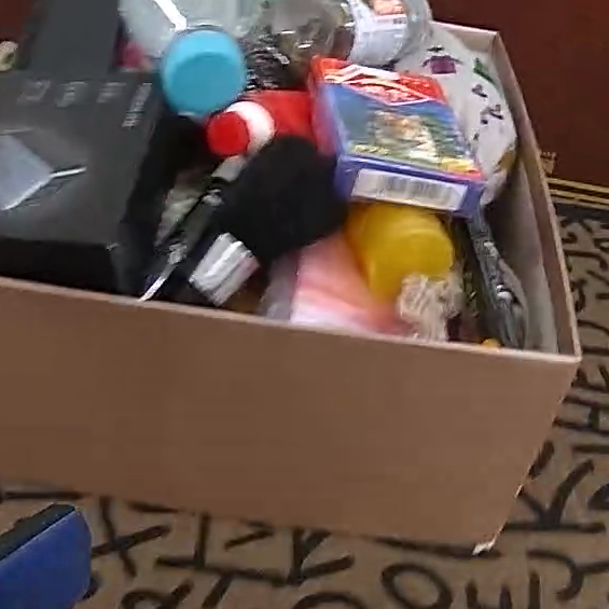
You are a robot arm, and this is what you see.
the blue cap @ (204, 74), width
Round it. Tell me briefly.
3 cm or so.
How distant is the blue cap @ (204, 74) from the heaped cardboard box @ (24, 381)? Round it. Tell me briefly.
Around 13 cm.
